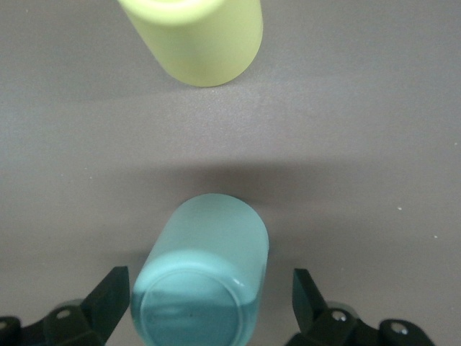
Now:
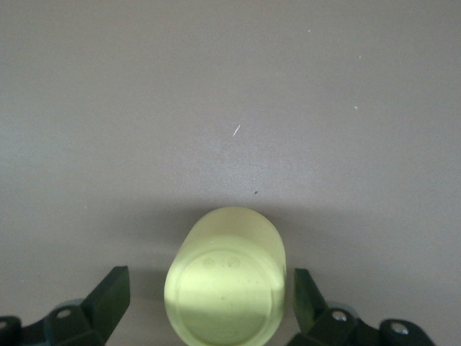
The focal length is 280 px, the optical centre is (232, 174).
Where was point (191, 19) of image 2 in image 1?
out of view
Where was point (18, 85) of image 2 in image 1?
out of view
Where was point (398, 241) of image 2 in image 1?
out of view
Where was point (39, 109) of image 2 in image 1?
out of view
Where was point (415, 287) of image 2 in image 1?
[410, 14]
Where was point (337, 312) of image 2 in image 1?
on the gripper
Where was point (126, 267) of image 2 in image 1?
on the gripper
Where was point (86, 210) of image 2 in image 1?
[30, 16]
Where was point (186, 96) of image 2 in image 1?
out of view
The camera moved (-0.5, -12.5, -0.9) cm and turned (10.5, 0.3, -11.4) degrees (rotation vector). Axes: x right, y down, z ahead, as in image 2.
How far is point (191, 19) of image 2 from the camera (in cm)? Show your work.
Same point in image 1: out of view, so can't triangulate
Depth ≈ 22.2 cm
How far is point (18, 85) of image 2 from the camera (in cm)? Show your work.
Same point in image 1: out of view, so can't triangulate
Depth ≈ 22.6 cm
